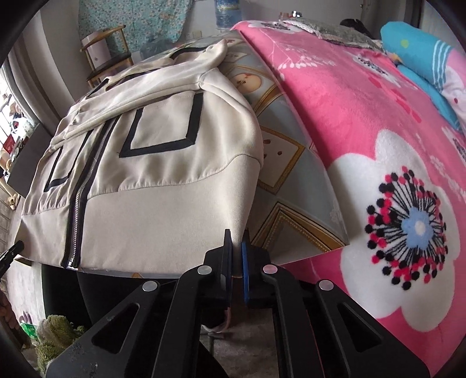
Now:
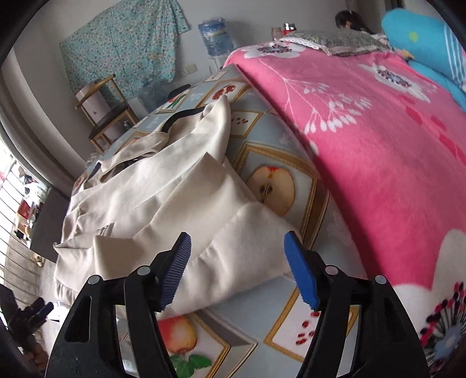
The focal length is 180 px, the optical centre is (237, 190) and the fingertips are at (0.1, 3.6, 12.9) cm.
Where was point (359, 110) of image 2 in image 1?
[323, 63]
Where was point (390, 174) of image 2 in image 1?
[334, 88]
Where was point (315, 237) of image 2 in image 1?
[270, 103]
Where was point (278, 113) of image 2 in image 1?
[262, 58]
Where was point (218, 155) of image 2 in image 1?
[212, 67]
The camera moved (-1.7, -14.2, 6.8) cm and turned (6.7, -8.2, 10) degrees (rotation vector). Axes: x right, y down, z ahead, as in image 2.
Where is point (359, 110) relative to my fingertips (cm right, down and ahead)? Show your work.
Same point in image 1: (323, 63)
Lens distortion: too large to triangulate
Estimated depth ≈ 21.0 cm
Right of the camera ≈ 18.9 cm
Down from the camera ≈ -12.5 cm
Offset = (right, down, depth) − fingertips = (18.9, -12.5, 21.0) − (0.1, 3.6, 12.9) = (18.8, -16.1, 8.1) cm
Would closing now pinch that exact spot? no
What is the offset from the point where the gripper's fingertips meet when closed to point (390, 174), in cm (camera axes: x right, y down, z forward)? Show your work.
Same point in image 1: (334, 88)
Lens distortion: too large to triangulate
Estimated depth ≈ 14.9 cm
Right of the camera ≈ 17.5 cm
Down from the camera ≈ -1.9 cm
Offset = (right, down, depth) − fingertips = (17.5, -1.9, 14.9) − (0.1, 3.6, 12.9) = (17.4, -5.5, 2.0) cm
Would closing now pinch that exact spot? no
